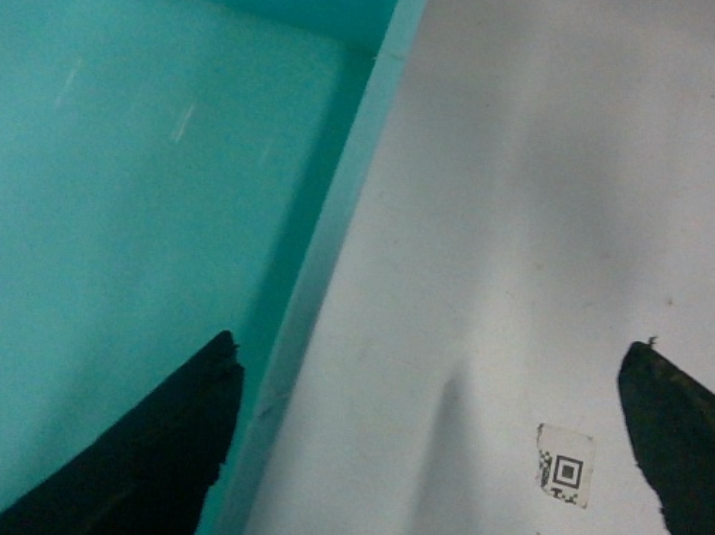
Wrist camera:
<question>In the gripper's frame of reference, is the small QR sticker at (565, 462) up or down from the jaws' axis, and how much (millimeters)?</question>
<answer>The gripper should go 69 millimeters down.</answer>
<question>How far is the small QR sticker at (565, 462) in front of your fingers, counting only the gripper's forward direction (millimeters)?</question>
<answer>30 millimeters or so.</answer>
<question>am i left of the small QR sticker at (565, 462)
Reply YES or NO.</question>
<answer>YES</answer>
